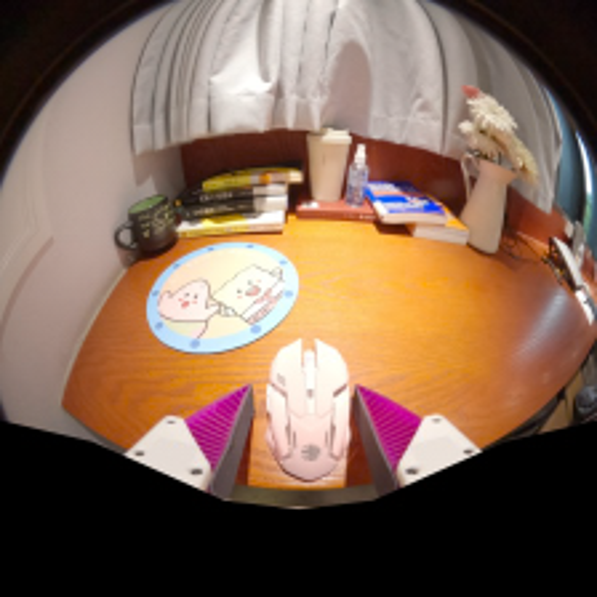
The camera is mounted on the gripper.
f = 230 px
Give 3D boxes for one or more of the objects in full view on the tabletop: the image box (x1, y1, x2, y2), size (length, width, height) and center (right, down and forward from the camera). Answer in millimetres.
- pink computer mouse: [267, 338, 349, 480]; [122, 65, 41]; [7, 88, 174] mm

